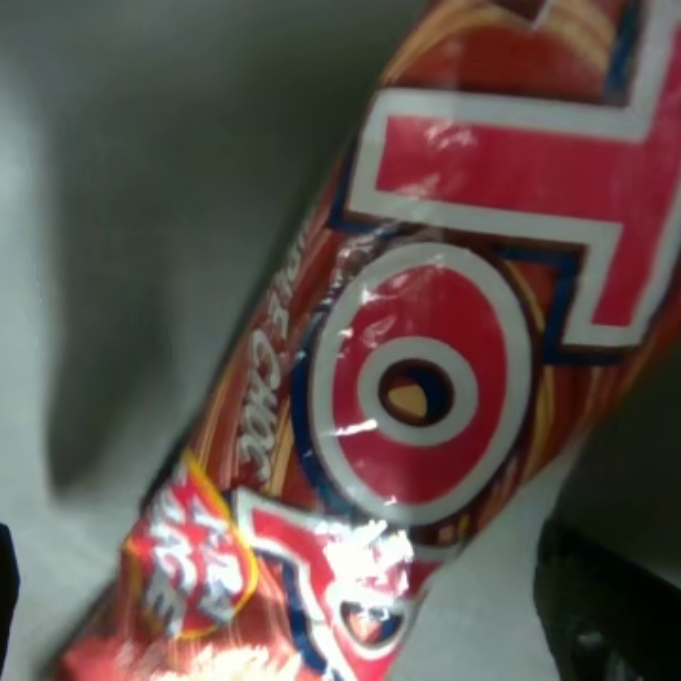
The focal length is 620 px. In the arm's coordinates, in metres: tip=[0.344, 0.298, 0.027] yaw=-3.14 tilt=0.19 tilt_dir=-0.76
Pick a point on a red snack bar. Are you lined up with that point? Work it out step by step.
Red snack bar: pixel (600, 139)
Going straight down, the gripper lands at: (264, 558)
Gap right in the image: about 0.035 m
Gap up in the image: about 0.063 m
Image right, in the arm's axes = (cos(yaw), sin(yaw)) = (cos(-3.14), sin(-3.14)) = (-1.000, -0.002)
Image up, in the arm's axes = (-sin(yaw), cos(yaw)) = (0.002, -1.000)
Move = gap right * image right + gap up * image up = 0.035 * (-1.000, -0.002) + 0.063 * (0.002, -1.000) = (-0.035, -0.063) m
New position = tip + move = (0.344, 0.298) + (-0.035, -0.063) = (0.309, 0.235) m
Distance to move = sqrt((-0.035)^2 + (-0.063)^2) = 0.072 m
Lined up (within 0.02 m)? 0.072 >= 0.02, so no
